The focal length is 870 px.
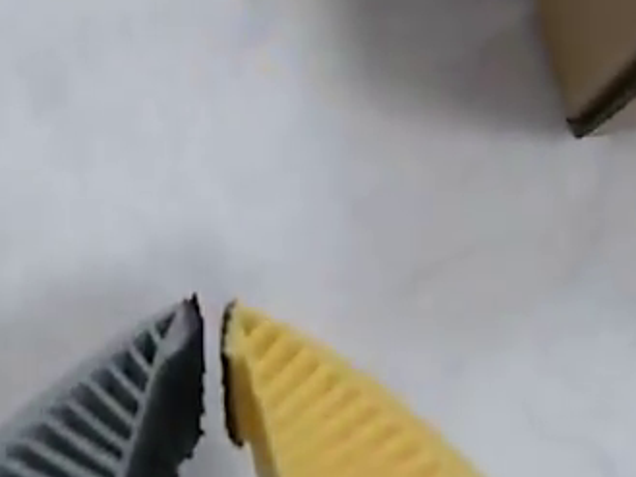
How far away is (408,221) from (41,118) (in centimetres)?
7.1

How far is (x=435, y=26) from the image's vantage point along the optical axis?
0.16 metres

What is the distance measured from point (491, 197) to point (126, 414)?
0.250 feet

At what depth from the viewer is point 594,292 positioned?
0.15 m

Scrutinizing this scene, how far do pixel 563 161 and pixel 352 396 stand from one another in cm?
6.5

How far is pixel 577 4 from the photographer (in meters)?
0.13

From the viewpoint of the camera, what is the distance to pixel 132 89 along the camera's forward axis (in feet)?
0.52

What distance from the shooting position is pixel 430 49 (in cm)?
15.7

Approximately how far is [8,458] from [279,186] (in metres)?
0.07

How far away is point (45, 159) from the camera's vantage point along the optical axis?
15.9 centimetres

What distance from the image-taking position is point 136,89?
0.16m

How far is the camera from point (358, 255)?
0.15 meters

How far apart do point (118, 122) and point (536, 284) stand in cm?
8.0

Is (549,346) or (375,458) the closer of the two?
(375,458)

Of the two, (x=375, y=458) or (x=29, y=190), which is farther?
(x=29, y=190)

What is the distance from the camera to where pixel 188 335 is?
0.401ft

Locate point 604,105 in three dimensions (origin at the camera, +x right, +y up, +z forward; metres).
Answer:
(0.043, 0.020, 0.135)

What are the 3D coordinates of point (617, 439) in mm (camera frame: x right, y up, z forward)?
(48, -32, 147)

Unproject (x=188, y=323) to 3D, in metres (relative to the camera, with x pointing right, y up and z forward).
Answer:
(-0.018, -0.012, 0.124)
